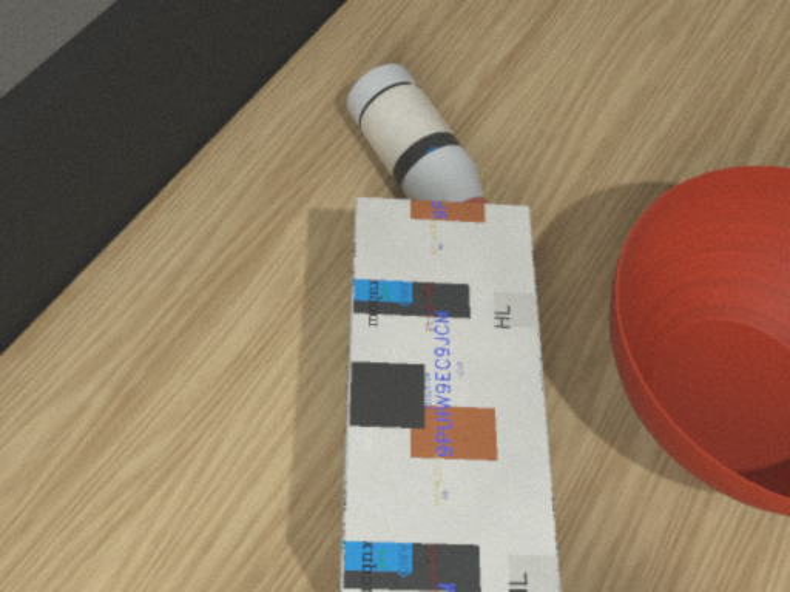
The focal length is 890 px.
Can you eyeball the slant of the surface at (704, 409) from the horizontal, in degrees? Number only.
0
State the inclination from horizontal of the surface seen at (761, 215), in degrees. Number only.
69
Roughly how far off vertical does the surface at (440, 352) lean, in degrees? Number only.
90
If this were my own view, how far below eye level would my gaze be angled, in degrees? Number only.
60
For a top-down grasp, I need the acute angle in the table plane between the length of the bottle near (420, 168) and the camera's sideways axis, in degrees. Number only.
61
